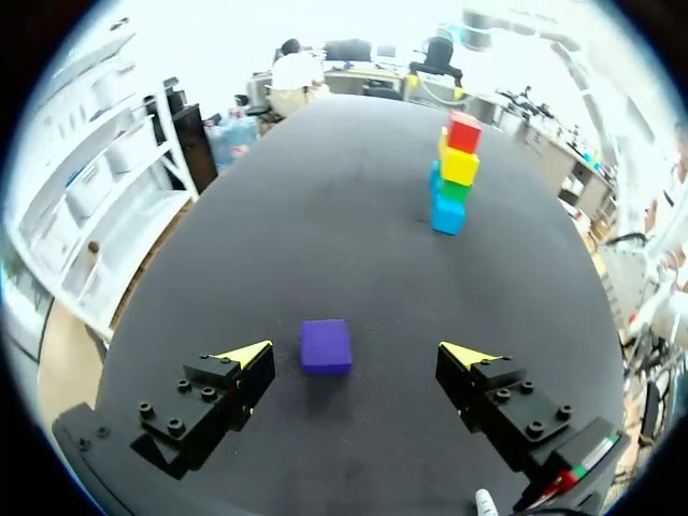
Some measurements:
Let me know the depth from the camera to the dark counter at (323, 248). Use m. 0.215 meters
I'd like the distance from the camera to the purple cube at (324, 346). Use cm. 13.1 centimeters
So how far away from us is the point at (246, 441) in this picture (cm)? 10.6 centimeters
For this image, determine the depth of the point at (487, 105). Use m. 1.891 meters
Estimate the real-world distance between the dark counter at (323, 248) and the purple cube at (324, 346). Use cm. 10.6 centimeters
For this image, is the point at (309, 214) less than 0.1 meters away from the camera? no
